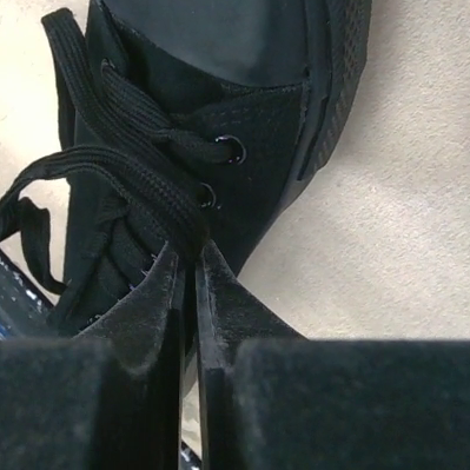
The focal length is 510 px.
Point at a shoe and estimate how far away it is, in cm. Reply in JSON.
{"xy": [209, 72], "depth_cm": 13.1}
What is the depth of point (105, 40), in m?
0.148
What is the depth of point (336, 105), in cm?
13.6
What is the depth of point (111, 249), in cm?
16.7
